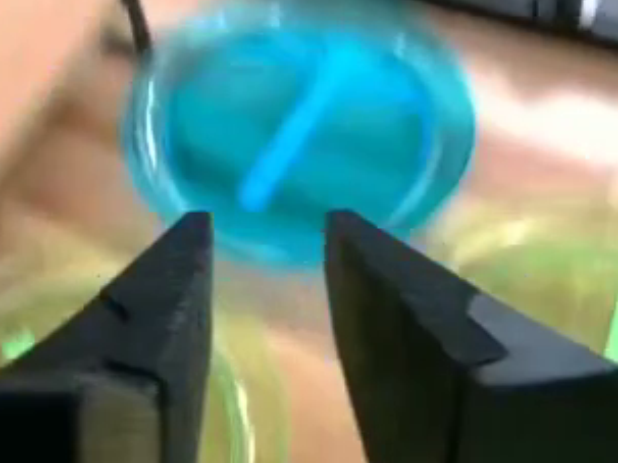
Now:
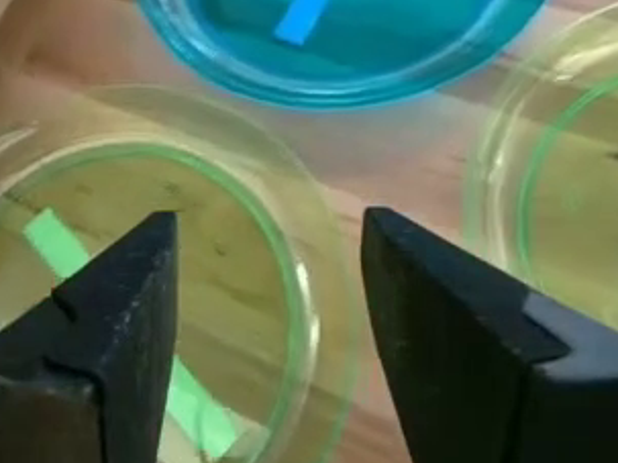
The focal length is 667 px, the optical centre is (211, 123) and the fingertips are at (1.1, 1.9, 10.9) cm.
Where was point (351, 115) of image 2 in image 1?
[295, 274]
